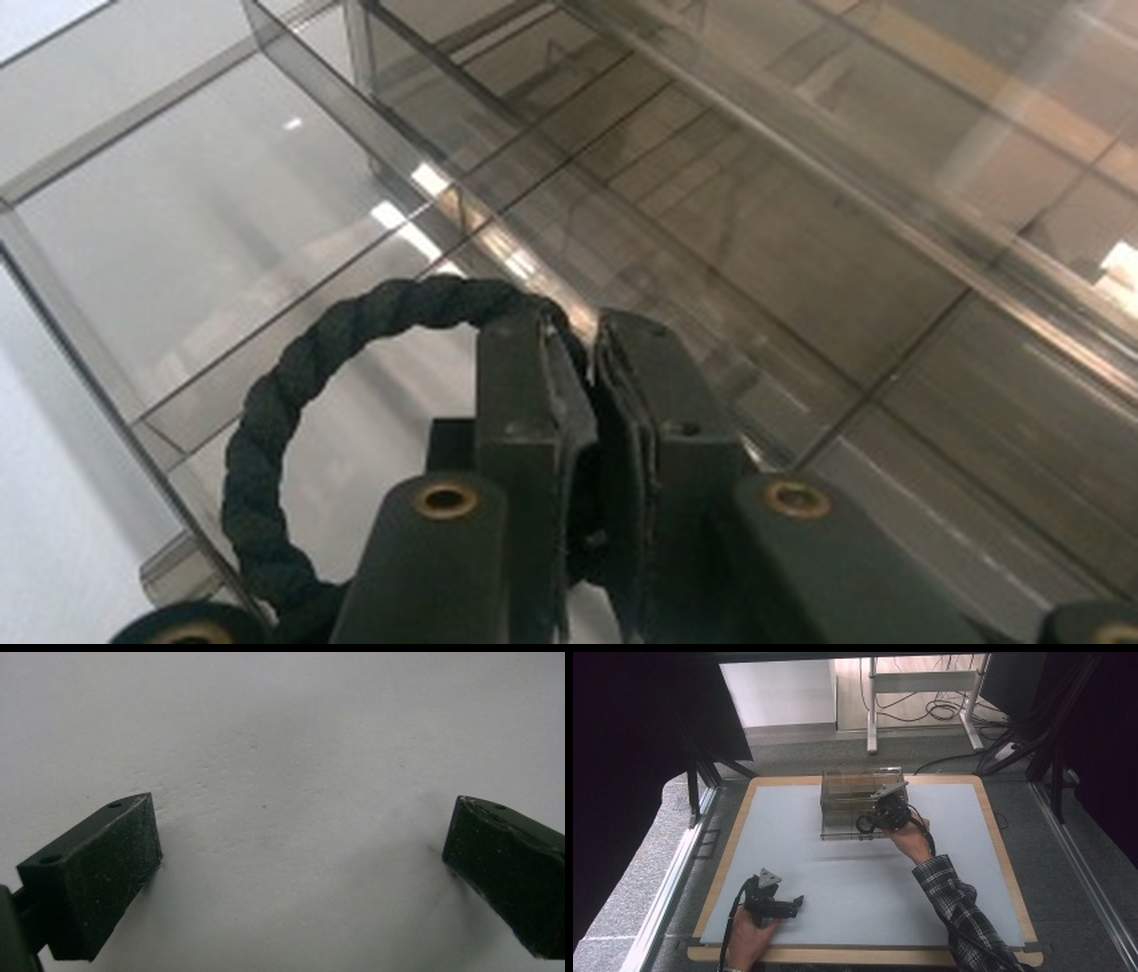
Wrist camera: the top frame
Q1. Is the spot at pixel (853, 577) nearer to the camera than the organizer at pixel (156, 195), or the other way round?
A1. The spot at pixel (853, 577) is the nearer one.

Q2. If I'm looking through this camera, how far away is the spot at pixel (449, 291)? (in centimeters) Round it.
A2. That's 13 cm.

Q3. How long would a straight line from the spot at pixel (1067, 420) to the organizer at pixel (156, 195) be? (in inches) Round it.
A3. They're about 11 in apart.

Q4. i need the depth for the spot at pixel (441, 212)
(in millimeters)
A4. Estimated at 228 mm.

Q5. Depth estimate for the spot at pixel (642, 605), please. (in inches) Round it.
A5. Somewhere near 3 in.

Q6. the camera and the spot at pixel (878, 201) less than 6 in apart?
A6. No

